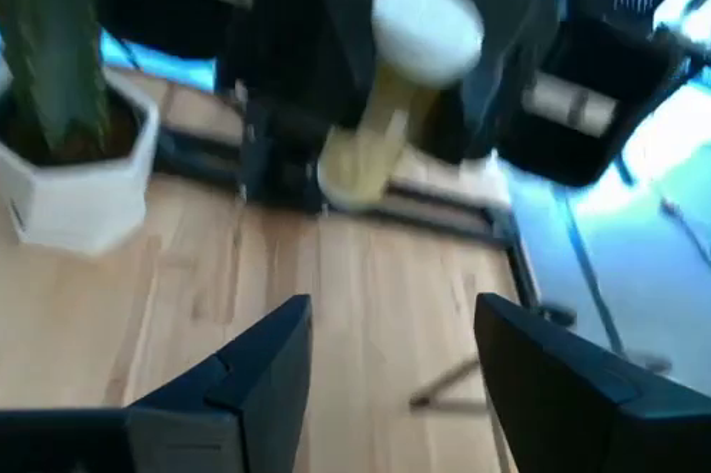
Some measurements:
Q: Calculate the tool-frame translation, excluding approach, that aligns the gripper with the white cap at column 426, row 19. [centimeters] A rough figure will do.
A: Move the gripper 1 cm to the right and 7 cm up.
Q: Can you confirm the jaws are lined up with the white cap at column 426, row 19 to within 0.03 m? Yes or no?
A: no
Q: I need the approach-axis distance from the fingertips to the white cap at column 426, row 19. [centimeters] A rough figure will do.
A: 3 cm in the pointing direction.
